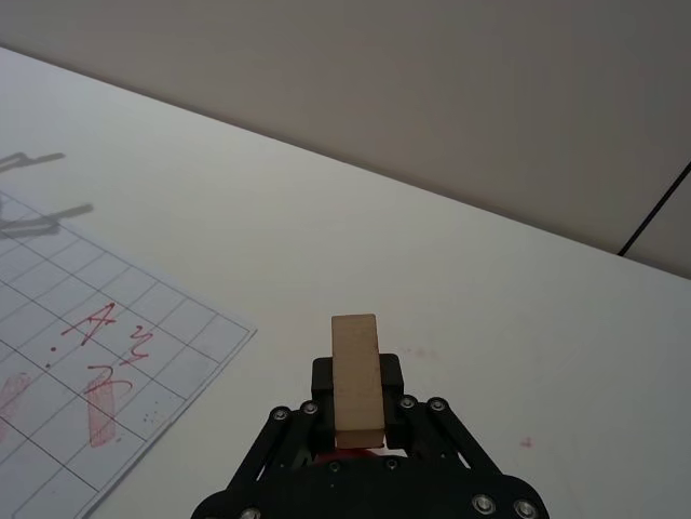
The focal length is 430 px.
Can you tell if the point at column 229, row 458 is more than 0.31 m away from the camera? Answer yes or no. No
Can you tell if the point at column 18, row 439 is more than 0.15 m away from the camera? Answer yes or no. Yes
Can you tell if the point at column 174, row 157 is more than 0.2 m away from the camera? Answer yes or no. Yes
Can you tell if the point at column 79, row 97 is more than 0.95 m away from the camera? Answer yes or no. No
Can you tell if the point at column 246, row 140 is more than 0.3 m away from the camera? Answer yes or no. Yes
